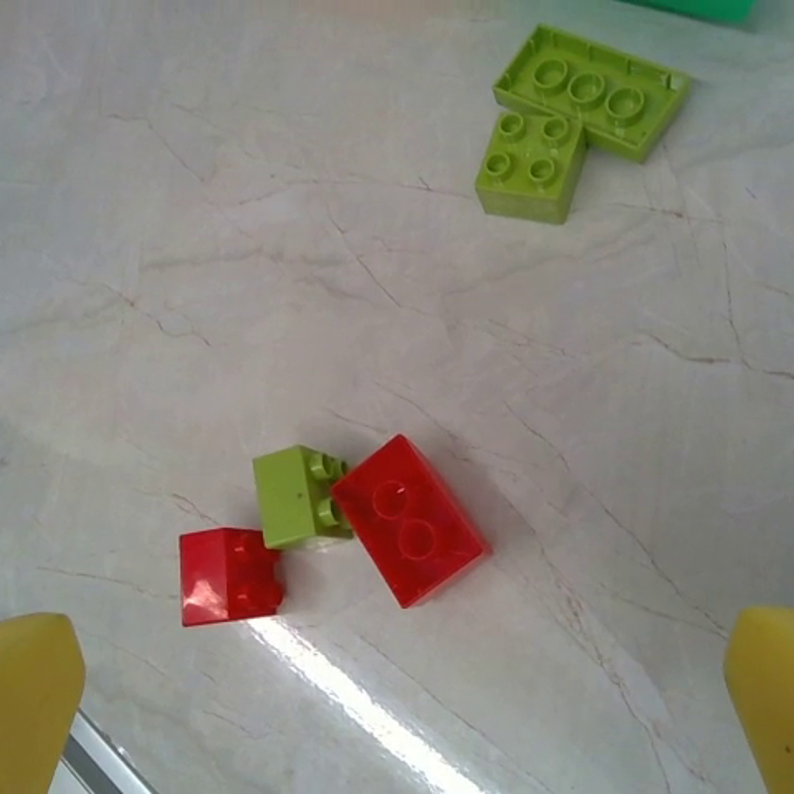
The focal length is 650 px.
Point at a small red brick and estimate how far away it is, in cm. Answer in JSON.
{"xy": [229, 574], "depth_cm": 22.0}
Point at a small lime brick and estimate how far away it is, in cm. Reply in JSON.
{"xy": [300, 493], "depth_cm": 21.6}
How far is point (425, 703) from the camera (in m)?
0.22
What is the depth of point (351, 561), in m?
0.24
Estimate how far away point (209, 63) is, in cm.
32.5
